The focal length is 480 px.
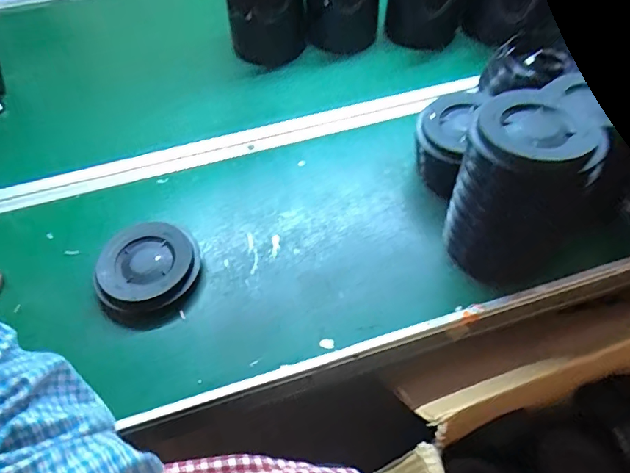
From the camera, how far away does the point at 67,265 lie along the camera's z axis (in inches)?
22.83

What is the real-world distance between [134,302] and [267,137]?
1.009 ft

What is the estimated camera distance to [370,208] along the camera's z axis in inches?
24.75

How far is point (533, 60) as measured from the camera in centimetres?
67.1

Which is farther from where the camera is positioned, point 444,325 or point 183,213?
point 183,213

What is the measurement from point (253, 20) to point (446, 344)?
2.047ft

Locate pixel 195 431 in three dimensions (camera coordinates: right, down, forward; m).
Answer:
(-0.153, 0.250, 0.614)

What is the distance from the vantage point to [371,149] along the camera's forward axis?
706 mm

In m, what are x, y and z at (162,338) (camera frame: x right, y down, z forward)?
(-0.170, 0.113, 0.535)

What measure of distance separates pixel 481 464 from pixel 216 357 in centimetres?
38.5

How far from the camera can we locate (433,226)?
0.618m

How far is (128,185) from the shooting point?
0.648 meters

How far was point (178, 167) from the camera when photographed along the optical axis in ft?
2.259

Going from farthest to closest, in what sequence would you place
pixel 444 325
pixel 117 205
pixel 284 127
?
pixel 284 127 → pixel 117 205 → pixel 444 325

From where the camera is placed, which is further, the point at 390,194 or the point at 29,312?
the point at 390,194

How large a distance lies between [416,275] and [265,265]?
18.3 centimetres

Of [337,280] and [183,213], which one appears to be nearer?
[337,280]

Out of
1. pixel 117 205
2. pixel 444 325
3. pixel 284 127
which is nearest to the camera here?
pixel 444 325

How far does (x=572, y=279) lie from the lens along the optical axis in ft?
1.854

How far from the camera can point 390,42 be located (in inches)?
33.30

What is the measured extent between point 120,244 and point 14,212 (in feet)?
0.581

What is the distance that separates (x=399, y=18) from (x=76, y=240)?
0.614 m

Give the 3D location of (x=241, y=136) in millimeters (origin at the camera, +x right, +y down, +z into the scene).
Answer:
(-108, -145, 701)
